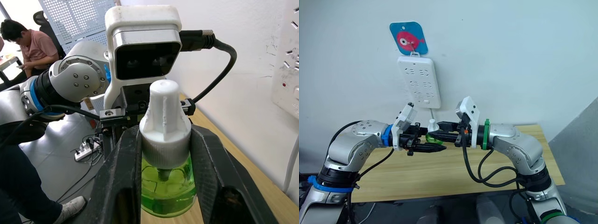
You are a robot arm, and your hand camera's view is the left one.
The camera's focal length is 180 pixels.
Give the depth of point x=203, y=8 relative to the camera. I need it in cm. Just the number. 37.8
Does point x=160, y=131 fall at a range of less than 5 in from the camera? yes
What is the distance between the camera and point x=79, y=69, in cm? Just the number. 21.2
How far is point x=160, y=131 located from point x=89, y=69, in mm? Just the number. 160
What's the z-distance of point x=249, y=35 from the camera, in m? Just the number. 0.285
